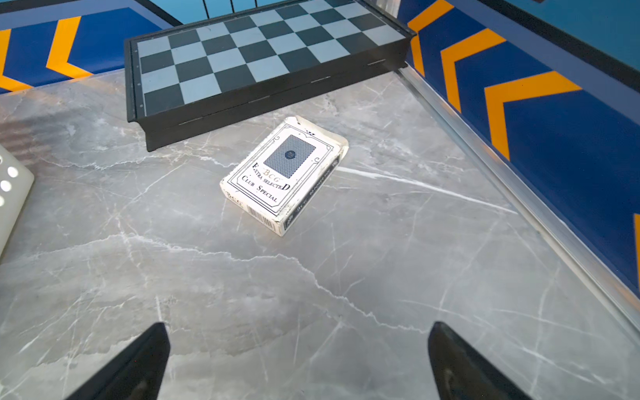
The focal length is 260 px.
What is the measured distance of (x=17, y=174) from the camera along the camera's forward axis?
20.5 cm

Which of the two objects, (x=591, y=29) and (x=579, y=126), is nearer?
(x=591, y=29)

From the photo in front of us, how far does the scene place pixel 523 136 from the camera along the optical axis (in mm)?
270

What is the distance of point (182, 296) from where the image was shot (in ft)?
0.595

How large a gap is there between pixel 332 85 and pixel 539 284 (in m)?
0.244

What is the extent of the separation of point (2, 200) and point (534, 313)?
40.0 cm

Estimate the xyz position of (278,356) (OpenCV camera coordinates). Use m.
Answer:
(-0.027, 0.090, 0.166)

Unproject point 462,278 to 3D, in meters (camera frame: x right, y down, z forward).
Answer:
(0.098, 0.051, 0.196)

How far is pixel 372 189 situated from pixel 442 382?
0.506 feet

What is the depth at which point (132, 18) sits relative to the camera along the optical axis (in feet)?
1.078

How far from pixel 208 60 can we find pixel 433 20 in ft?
0.921

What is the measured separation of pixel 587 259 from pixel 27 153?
51.0 cm

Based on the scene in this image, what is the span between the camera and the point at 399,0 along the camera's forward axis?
38.2 cm

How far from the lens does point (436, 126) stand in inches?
10.96

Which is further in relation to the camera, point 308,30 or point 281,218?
point 308,30

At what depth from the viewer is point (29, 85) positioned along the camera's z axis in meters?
0.337

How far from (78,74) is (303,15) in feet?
1.111

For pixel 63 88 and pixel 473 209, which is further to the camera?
pixel 63 88

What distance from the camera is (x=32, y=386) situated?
150 millimetres

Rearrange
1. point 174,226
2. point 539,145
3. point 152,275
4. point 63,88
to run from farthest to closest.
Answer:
point 63,88
point 539,145
point 174,226
point 152,275

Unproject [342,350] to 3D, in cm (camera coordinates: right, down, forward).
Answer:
(1.3, 8.7, 16.9)

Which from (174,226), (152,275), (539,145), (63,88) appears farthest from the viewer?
(63,88)

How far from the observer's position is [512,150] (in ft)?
0.930
